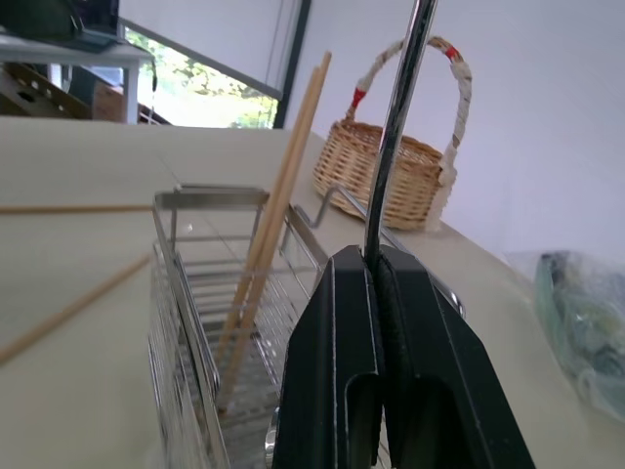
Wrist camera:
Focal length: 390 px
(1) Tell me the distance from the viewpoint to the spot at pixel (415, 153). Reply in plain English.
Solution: Roughly 64 cm.
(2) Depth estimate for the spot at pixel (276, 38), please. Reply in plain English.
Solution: Estimated at 116 cm.
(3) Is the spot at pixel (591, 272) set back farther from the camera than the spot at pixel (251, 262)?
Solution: Yes
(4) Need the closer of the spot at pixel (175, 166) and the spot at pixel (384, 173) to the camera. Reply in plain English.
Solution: It's the spot at pixel (384, 173).
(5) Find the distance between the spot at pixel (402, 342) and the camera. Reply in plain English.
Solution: Its depth is about 6 cm.
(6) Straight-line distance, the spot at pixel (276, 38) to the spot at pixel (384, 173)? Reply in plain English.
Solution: They're about 123 cm apart.
